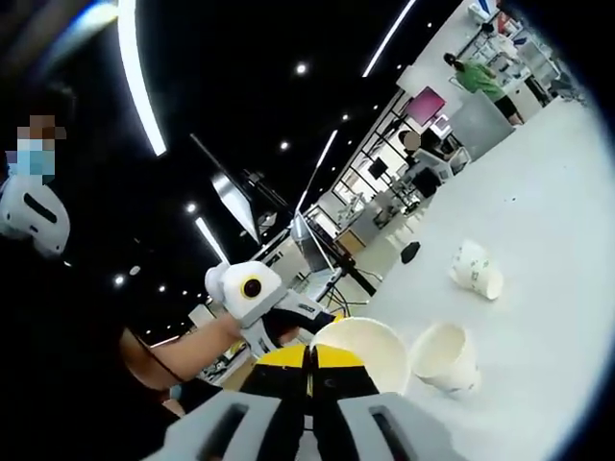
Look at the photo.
What's the camera's distance to the point at x=174, y=334?
It's roughly 4.87m from the lens.

How far away from the viewer does the point at x=412, y=211 sit?
The depth is 4.04m.

Identify the one closer to the camera: the point at x=339, y=385 or the point at x=255, y=332.
It looks like the point at x=339, y=385 is nearer.

Say whether the point at x=169, y=113 is located less than 1m from the camera that shot this.
no

Between the point at x=411, y=221 and the point at x=220, y=299, what's closest to the camera?
It looks like the point at x=220, y=299 is nearer.

